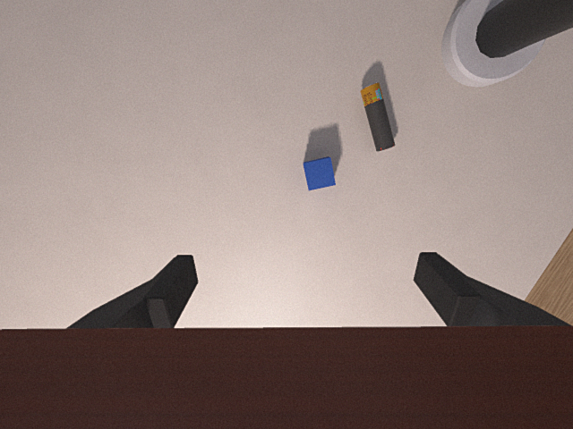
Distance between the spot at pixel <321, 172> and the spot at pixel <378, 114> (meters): 0.086
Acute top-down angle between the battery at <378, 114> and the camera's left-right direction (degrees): 70
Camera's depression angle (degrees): 74
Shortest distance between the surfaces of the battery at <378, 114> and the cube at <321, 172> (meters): 0.054
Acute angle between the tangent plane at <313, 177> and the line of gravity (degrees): 90
